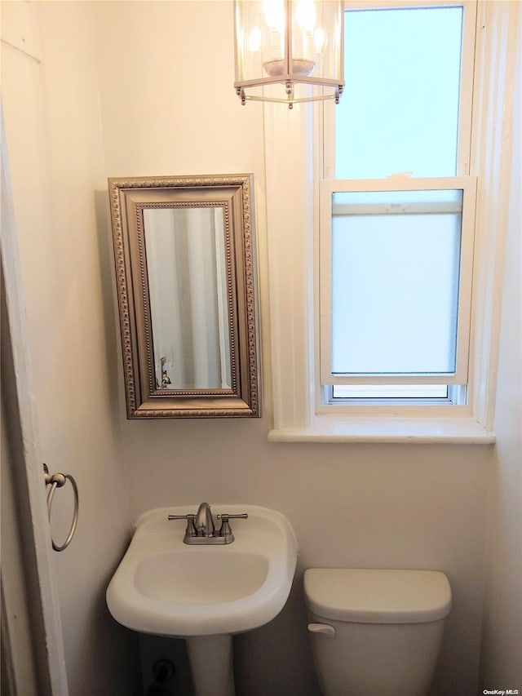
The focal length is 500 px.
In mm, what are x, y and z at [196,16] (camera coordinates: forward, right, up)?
(1237, -157, 814)

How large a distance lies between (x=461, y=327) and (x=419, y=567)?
704 mm

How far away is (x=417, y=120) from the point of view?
1.41 m

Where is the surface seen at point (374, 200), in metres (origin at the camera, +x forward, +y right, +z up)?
(1.42, 0.32, 0.42)

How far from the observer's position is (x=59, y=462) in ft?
3.51

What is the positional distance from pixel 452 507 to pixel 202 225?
1.03 metres

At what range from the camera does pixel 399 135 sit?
142cm

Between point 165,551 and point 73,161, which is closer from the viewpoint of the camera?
point 73,161

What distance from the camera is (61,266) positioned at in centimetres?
109

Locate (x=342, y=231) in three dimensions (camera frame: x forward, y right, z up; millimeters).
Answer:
(1449, 234, 336)

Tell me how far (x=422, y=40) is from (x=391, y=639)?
1.59 meters

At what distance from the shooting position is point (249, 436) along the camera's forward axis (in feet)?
4.69

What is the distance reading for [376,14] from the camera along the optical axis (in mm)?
1367

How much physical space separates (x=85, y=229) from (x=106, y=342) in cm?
29

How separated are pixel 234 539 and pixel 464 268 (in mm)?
997

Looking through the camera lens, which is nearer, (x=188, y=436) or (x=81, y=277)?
(x=81, y=277)

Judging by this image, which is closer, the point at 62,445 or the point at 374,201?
the point at 62,445

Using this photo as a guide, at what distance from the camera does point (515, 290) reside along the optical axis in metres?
1.21

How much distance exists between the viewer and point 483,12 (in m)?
1.32

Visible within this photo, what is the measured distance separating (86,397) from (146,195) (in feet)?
1.68

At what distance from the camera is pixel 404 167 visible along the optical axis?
1.43m
